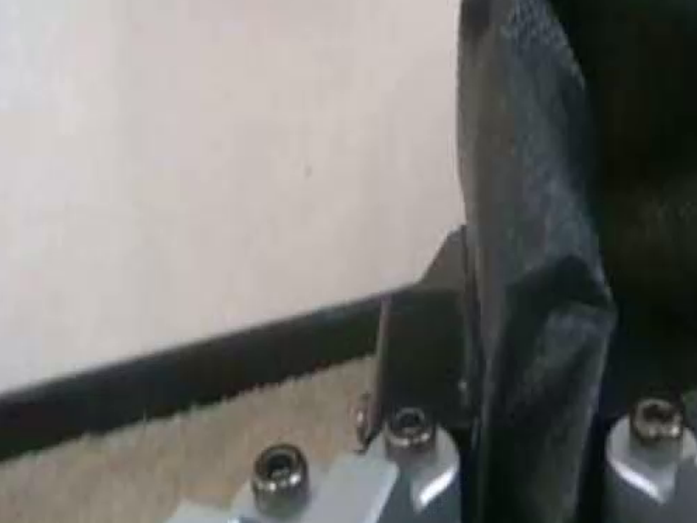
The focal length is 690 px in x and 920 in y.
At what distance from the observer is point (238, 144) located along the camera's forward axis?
561 mm

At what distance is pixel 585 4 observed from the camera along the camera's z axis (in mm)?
121

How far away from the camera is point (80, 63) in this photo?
50.7 cm

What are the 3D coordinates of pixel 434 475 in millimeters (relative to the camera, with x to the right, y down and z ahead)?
(13, 23, 98)

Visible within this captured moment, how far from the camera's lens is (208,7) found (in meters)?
0.504

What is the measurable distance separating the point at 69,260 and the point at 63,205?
0.129ft

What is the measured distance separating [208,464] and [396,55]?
1.025 ft

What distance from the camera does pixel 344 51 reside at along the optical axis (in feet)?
1.778

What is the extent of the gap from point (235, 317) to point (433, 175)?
0.204 m

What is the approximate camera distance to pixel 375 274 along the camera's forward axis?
2.148 ft

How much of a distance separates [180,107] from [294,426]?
0.788ft

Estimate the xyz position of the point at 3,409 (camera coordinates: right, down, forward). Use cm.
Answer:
(-28.5, 9.2, 62.3)

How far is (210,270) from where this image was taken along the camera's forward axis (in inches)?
24.09

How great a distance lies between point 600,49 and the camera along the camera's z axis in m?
0.123

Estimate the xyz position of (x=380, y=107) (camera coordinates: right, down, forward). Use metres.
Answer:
(0.029, -0.097, 0.571)

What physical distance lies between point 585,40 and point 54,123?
1.559 ft

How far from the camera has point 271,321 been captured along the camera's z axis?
65.4 centimetres

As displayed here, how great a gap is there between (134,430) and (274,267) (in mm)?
169
